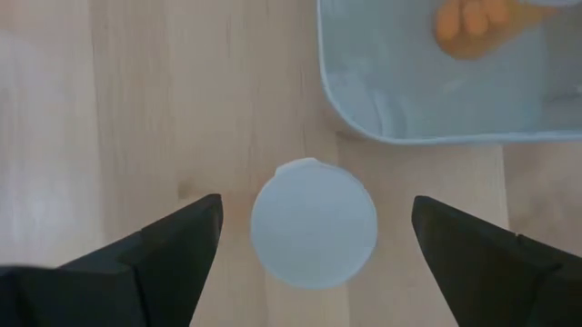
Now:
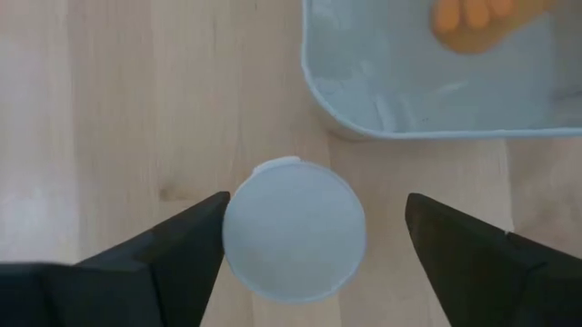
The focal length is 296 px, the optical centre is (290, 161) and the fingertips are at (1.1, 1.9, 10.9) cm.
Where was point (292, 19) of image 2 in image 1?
[304, 19]
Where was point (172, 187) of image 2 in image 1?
[189, 186]
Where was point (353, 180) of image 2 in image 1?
[362, 178]
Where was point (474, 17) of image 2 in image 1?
[473, 25]
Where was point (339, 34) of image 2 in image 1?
[346, 33]
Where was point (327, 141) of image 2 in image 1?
[336, 141]
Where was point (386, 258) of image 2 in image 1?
[393, 252]
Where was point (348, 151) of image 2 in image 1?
[355, 150]
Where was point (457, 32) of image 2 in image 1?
[457, 38]
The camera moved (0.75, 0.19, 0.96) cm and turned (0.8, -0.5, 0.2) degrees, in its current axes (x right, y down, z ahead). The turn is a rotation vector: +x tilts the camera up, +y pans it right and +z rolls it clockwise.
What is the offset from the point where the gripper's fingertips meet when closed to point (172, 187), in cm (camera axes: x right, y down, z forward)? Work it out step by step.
Match in image 1: (189, 186)
Lens distortion: small
Corrected for the turn = (189, 186) rotated by (-0.8, 0.5, -0.2) degrees = (192, 190)
Disparity in x = 192 − 172 = 20 px
Pixels from centre = 192 − 290 = -98 px
Depth = (focal length × move right − pixels from centre × move ahead) / disparity = (296 × 0.75 − (-98) × 0.96) / 20 = (222 − (-94.08)) / 20 = 316.08 / 20 = 15.8 cm
Right of the camera = (x − centre x) × depth / focal length = (172 − 290) × 15.8 / 296 = -6.3 cm
Down from the camera = (y − centre y) × depth / focal length = (187 − 161) × 15.8 / 296 = 1.4 cm
From the fingertips = (right, down, depth) − fingertips = (-6.3, 1.4, 15.8) − (1.1, 1.9, 10.9) = (-7.4, -0.5, 4.9) cm
If I closed now, would that point be between the fingertips? no
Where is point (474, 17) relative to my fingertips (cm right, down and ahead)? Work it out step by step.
Match in image 1: (473, 25)
Lens distortion: small
Corrected for the turn = (473, 25) rotated by (-0.8, 0.5, -0.2) degrees = (475, 29)
Disparity in y = 29 − 17 = 12 px
Pixels from centre = 29 − 161 = -132 px
Depth = (focal length × move down − pixels from centre × move ahead) / disparity = (296 × 0.19 − (-132) × 0.96) / 12 = (56.24 − (-126.72)) / 12 = 182.96 / 12 = 15.2 cm
Right of the camera ≈ 9.6 cm
Down from the camera ≈ -7.5 cm
From the fingertips = (right, down, depth) − fingertips = (9.6, -7.5, 15.2) − (1.1, 1.9, 10.9) = (8.5, -9.4, 4.3) cm
If I closed now, would that point be between the fingertips? no
